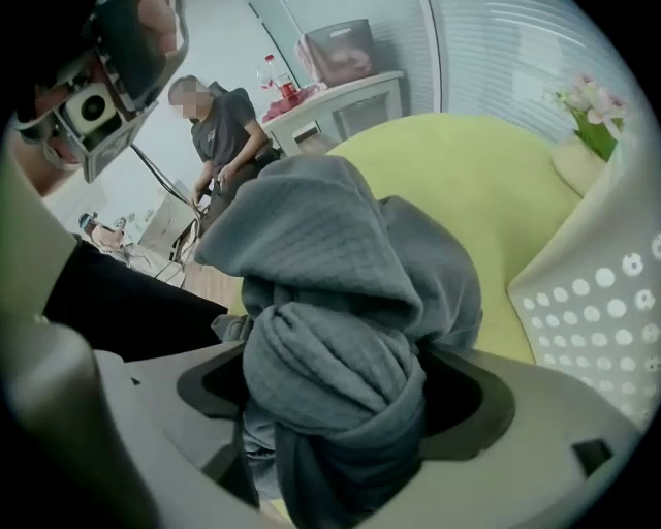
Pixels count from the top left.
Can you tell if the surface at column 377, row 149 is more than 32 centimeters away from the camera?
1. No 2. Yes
1
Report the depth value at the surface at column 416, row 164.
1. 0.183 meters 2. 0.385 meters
1
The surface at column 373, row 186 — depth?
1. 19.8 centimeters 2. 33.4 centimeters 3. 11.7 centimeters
1
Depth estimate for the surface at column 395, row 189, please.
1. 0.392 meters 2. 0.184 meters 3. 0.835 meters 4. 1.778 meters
2
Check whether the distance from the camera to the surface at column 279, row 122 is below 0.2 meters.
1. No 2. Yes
1
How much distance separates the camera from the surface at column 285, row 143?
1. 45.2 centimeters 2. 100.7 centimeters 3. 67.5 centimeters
1
